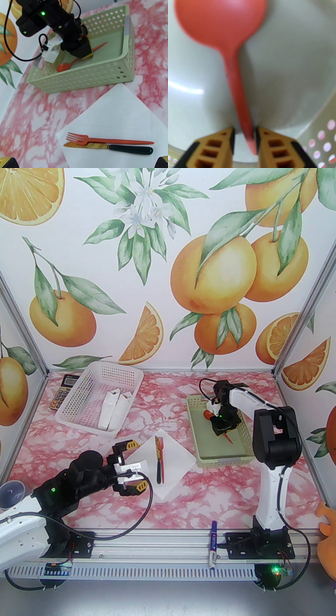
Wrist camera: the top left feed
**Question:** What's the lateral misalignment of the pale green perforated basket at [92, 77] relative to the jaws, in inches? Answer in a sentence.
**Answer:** Laterally, the pale green perforated basket at [92, 77] lies away from the gripper tips by 1.2 in to the right.

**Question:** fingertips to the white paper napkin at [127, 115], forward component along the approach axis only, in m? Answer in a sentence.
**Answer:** The forward offset of the white paper napkin at [127, 115] from the gripper's fingertips along the approach axis is 0.180 m.

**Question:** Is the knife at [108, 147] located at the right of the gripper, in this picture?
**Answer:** Yes.

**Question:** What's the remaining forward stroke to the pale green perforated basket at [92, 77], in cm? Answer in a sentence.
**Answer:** The forward offset of the pale green perforated basket at [92, 77] from the gripper's fingertips along the approach axis is 25.8 cm.

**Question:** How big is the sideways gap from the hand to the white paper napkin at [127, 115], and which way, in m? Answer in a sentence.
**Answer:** The side-to-side move that centers the gripper on the white paper napkin at [127, 115] is 0.093 m to the right.

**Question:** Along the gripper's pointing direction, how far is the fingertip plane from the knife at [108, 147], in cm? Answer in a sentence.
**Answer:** In the gripper's forward direction, the gap from the tips to the knife at [108, 147] measures 13.5 cm.

